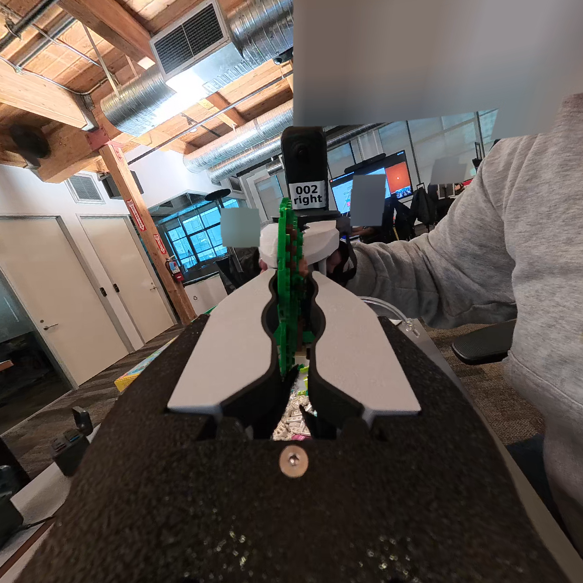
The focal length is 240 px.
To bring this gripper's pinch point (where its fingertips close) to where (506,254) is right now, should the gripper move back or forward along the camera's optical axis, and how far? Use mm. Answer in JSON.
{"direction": "forward", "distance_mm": 147}

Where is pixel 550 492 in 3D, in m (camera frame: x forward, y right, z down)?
(0.297, 0.314, 0.244)

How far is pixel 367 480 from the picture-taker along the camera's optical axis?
0.154ft

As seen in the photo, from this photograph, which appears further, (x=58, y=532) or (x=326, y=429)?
(x=326, y=429)

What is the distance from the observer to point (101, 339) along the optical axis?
380.1 centimetres

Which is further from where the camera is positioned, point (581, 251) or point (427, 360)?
point (581, 251)

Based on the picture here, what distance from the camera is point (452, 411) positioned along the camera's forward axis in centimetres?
6.3

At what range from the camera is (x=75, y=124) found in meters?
2.928

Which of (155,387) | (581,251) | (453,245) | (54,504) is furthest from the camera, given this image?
(54,504)

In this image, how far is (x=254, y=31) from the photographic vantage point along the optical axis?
80.79 inches

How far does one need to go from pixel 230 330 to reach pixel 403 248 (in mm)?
353

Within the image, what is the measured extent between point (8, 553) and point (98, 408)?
9.032 ft

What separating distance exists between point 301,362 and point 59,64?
4.125 metres

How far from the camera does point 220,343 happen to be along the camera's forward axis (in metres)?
0.081

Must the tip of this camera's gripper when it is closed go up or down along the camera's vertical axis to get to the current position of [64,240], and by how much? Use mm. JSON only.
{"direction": "up", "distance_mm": 750}

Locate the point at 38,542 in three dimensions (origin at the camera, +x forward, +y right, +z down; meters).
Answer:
(0.322, -0.332, 0.330)

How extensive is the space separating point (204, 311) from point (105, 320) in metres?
1.565

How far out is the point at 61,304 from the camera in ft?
11.299

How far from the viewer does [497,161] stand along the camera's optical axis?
0.263 metres

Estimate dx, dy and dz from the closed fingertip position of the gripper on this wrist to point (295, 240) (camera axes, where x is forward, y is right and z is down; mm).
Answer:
(-24, 1, -16)

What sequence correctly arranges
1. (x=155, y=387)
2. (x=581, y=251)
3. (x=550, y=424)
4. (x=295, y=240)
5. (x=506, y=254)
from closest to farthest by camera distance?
(x=155, y=387), (x=295, y=240), (x=581, y=251), (x=550, y=424), (x=506, y=254)

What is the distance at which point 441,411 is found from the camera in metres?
0.063

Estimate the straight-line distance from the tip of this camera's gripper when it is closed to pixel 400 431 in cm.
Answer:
9.9

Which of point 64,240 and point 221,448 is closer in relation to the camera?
point 221,448

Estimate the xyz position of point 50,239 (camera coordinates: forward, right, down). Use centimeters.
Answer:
(352.1, -346.8, -75.4)

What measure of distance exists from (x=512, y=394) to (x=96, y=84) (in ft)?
15.907
